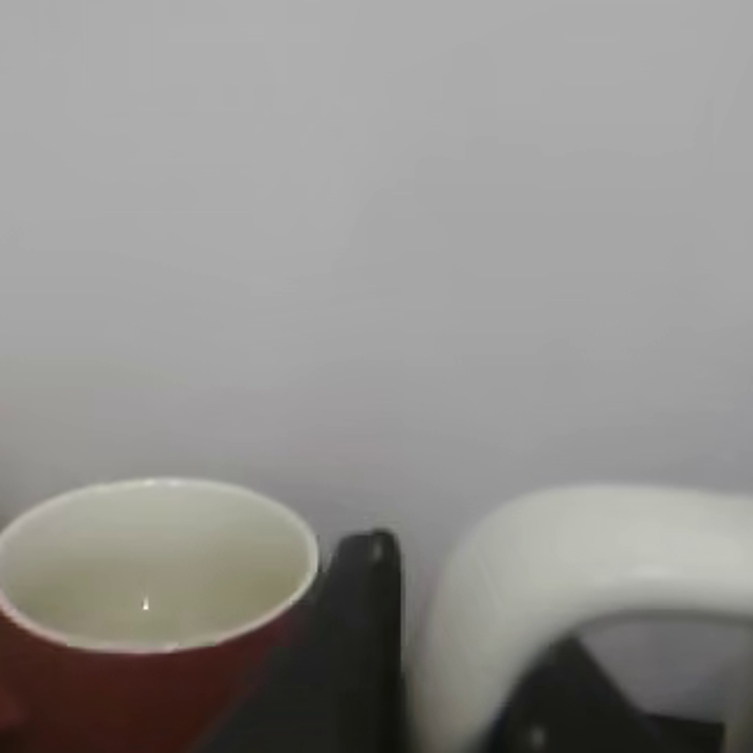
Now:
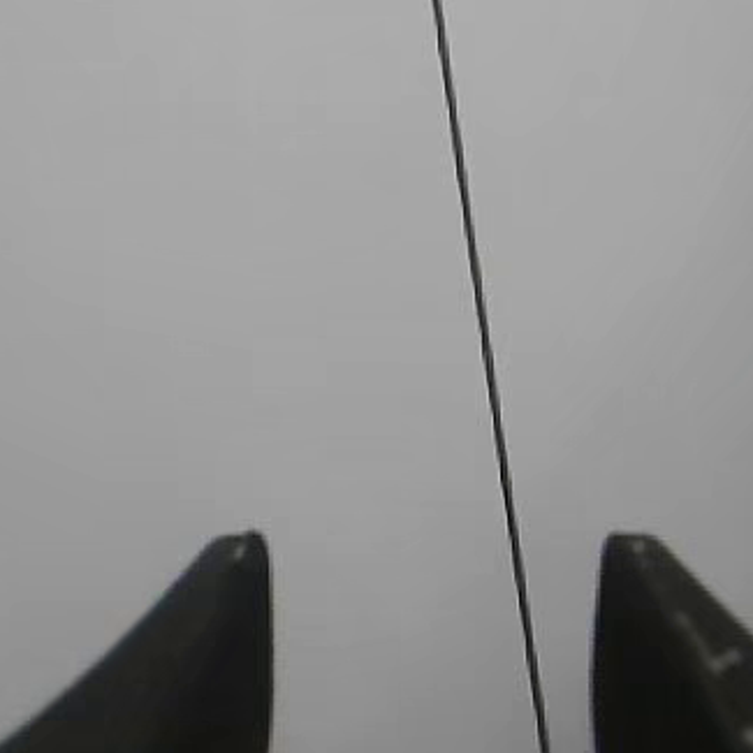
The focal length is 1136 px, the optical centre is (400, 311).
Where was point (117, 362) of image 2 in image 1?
out of view
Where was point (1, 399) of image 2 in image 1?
out of view
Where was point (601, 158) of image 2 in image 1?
out of view
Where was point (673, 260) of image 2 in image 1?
out of view
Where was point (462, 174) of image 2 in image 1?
out of view
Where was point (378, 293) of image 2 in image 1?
out of view
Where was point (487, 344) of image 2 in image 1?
out of view
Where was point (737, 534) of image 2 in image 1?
out of view
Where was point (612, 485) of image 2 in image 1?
out of view
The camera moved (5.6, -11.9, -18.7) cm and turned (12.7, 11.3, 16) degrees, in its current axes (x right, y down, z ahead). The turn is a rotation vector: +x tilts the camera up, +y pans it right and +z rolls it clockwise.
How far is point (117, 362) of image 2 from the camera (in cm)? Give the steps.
In image 1: out of view, so can't triangulate
Depth by eye ≈ 46.1 cm
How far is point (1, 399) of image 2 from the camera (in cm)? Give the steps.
In image 1: out of view, so can't triangulate
Depth by eye ≈ 45.4 cm
